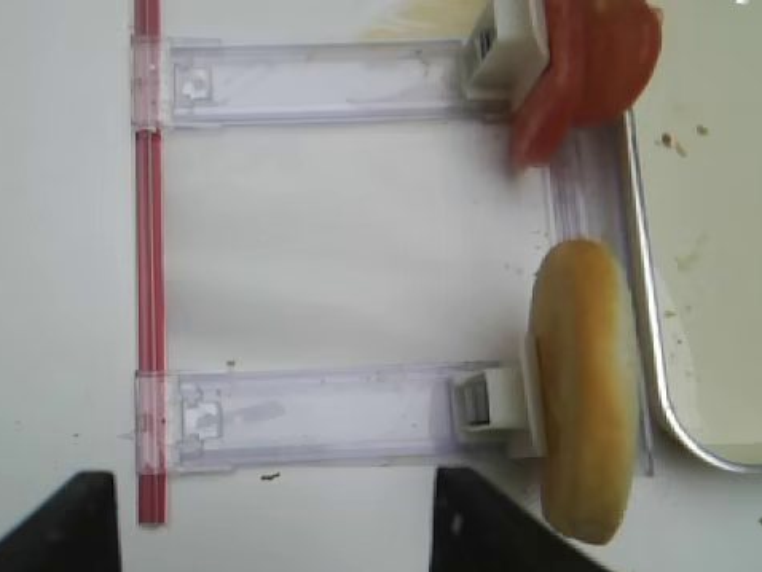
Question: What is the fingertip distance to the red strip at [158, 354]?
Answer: 18.9 centimeters

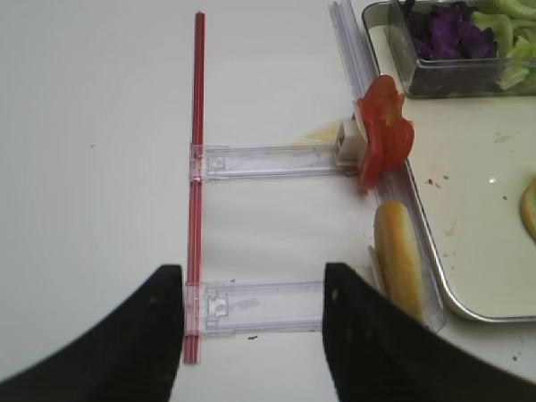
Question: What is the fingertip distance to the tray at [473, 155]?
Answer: 36.0 centimeters

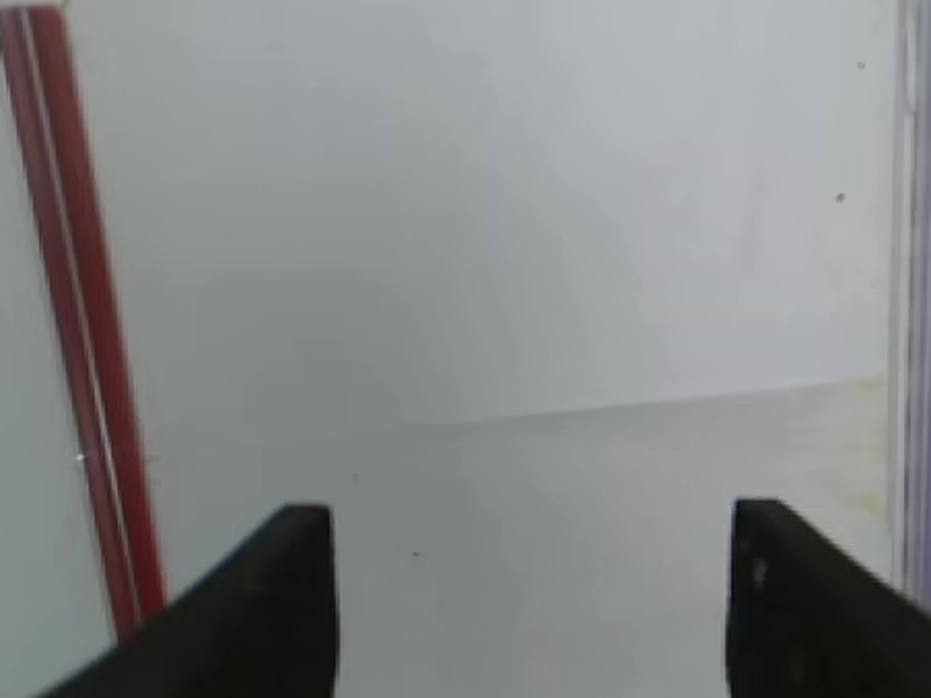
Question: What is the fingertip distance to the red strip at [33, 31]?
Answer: 13.1 centimeters

